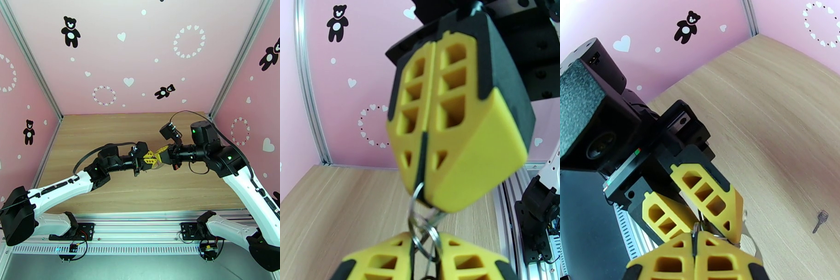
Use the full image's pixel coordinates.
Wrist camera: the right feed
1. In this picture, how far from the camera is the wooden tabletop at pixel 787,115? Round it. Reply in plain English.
From where the picture was taken, the wooden tabletop at pixel 787,115 is about 50 cm away.
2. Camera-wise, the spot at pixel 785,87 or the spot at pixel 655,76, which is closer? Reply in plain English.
Checking the spot at pixel 785,87 against the spot at pixel 655,76, the one with less depth is the spot at pixel 785,87.
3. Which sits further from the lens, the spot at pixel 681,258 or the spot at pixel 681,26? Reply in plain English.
Looking at the spot at pixel 681,26 and the spot at pixel 681,258, the one further back is the spot at pixel 681,26.
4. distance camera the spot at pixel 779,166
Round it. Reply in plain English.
From the viewpoint of this photo, the spot at pixel 779,166 is 43 cm away.
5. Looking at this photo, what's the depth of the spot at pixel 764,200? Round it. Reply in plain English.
In this image, the depth of the spot at pixel 764,200 is roughly 40 cm.
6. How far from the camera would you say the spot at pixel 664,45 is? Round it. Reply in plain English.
From the viewpoint of this photo, the spot at pixel 664,45 is 70 cm away.
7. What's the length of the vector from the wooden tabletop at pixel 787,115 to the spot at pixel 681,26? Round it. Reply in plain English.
The straight-line distance between the wooden tabletop at pixel 787,115 and the spot at pixel 681,26 is 54 cm.
